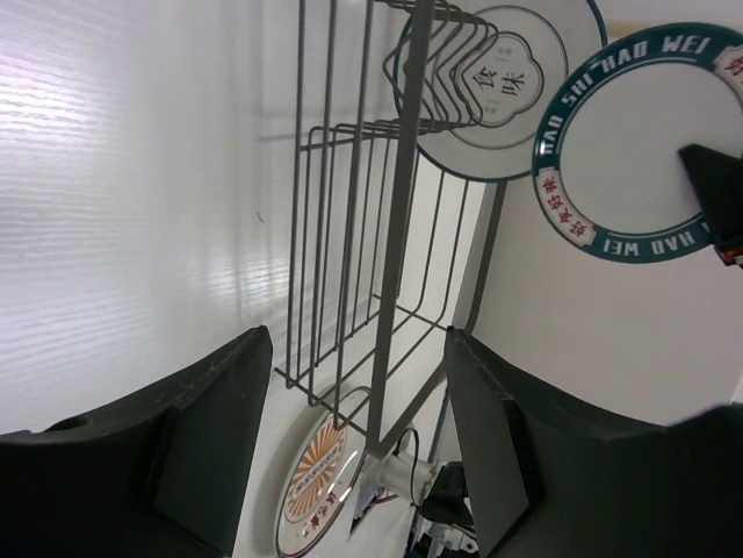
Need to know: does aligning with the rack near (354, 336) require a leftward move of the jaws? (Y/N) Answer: Y
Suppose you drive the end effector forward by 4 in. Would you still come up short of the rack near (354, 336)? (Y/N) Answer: Y
